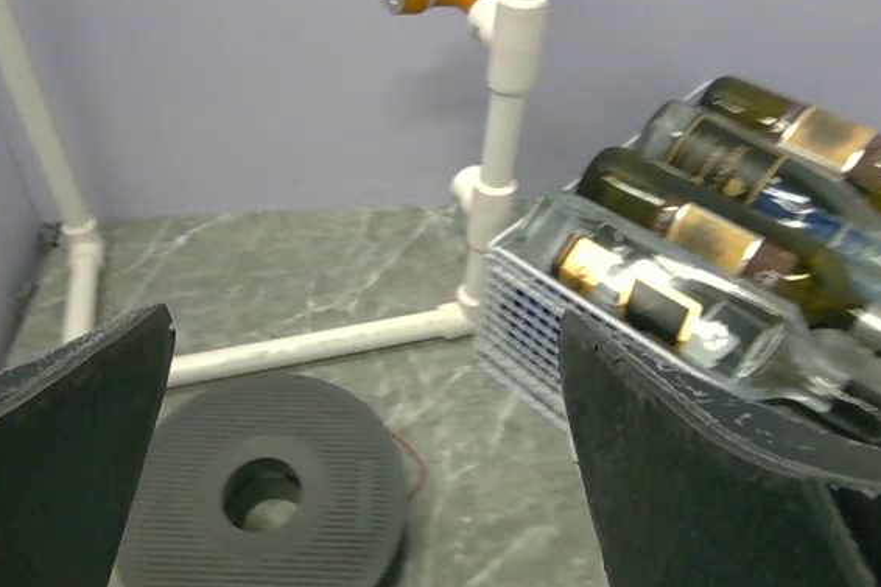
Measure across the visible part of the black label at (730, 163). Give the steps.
Real size ~ 7.8 cm
Edges: (681, 137), (768, 183)
Size in the image = sqrt((768 - 681)**2 + (183 - 137)**2) = 98 px
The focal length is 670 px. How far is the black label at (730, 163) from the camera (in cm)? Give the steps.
Depth = focal length * real size / size in the image = 670 * 7.8 / 98 = 53.3 cm
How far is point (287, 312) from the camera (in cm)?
67.0
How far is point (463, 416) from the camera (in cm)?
58.1
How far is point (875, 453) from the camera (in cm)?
7.4
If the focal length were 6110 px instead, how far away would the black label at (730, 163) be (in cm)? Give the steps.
Depth = focal length * real size / size in the image = 6110 * 7.8 / 98 = 486.3 cm
